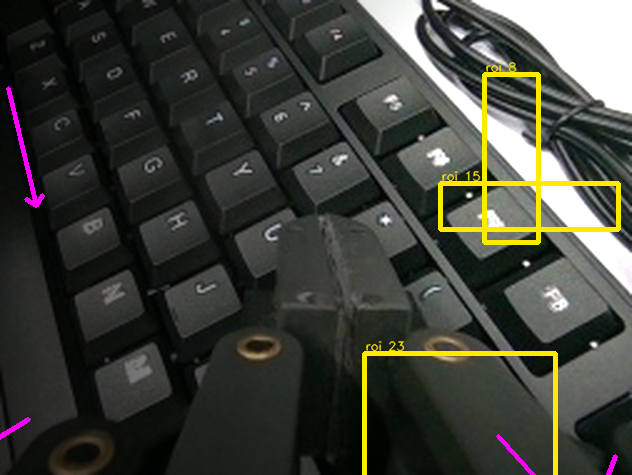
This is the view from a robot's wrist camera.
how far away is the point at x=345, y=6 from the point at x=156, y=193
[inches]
Around 3.1 in.
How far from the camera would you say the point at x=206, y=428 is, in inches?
It's about 2.1 in away.
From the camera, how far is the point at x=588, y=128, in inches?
Depth: 5.4 in.
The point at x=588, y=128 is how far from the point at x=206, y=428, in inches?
About 4.8 in apart.
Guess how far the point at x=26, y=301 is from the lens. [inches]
Its depth is about 4.8 in.
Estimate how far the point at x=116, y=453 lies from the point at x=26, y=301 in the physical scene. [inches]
Around 3.3 in.
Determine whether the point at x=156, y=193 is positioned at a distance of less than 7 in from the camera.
Yes
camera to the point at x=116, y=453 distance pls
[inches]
Depth: 2.1 in.
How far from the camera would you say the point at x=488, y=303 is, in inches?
4.3 in, roughly.
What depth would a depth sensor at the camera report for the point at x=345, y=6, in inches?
Somewhere near 6.1 in.
